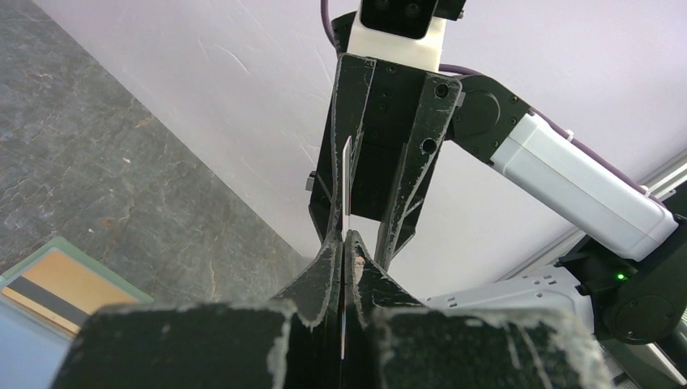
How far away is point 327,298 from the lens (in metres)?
0.078

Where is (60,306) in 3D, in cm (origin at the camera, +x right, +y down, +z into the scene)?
(-23.1, 8.9, 27.7)

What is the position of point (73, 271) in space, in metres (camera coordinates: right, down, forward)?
(-0.244, 0.067, 0.307)

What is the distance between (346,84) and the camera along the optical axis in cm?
20.0

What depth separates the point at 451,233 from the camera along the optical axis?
2.217 ft

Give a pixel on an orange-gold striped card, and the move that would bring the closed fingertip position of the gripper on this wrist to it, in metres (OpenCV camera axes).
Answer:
(57, 285), offset (-0.240, 0.056, 0.138)

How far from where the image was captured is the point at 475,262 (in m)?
0.695

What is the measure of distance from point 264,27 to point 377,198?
474 mm

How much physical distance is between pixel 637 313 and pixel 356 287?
0.366m

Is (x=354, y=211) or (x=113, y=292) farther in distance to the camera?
(x=113, y=292)

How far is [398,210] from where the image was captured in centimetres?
18.4

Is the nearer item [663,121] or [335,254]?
[335,254]

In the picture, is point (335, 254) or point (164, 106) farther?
point (164, 106)

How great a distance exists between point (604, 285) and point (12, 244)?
0.528 metres

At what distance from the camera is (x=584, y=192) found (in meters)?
0.307

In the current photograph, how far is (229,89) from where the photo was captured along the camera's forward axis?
24.16 inches

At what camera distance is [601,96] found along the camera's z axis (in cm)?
58.2

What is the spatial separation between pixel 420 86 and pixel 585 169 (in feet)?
0.633
